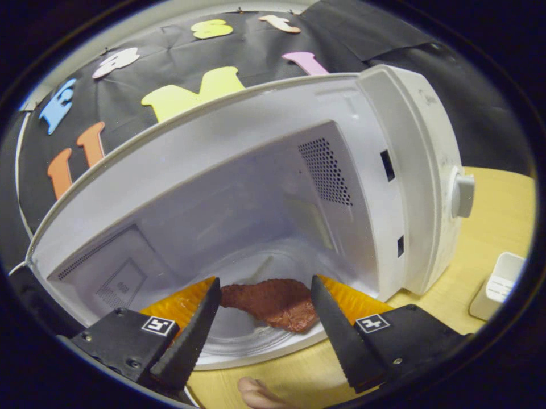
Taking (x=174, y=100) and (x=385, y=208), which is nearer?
(x=385, y=208)

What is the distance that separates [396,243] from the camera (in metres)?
0.13

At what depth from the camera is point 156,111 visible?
1.331 feet

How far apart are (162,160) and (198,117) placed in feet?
0.09

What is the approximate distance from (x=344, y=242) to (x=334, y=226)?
22 mm

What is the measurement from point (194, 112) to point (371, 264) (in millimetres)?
179

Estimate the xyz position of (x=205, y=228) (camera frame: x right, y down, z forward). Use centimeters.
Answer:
(-12.9, 5.3, 33.0)

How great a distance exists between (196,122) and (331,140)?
8.1 cm

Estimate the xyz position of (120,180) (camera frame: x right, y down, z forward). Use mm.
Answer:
(-74, -14, 65)

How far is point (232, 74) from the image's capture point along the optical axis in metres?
0.47

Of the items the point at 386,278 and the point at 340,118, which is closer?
the point at 340,118

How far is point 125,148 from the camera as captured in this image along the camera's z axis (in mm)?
62

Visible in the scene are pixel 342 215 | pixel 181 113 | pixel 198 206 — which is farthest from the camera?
pixel 198 206

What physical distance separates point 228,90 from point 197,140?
1.879 feet

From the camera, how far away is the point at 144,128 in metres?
0.40

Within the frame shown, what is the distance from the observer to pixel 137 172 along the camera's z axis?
0.07 metres

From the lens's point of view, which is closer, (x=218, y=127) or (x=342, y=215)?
(x=218, y=127)

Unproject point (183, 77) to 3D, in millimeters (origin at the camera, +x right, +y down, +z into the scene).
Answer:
(-292, -502, 417)

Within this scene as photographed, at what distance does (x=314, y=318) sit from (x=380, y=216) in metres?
0.12

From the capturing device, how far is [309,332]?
0.431 ft

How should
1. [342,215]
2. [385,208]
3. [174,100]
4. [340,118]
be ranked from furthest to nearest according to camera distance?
[174,100] > [342,215] > [385,208] > [340,118]

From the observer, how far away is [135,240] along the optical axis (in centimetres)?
25.5

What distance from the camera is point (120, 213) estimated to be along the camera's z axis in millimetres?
68
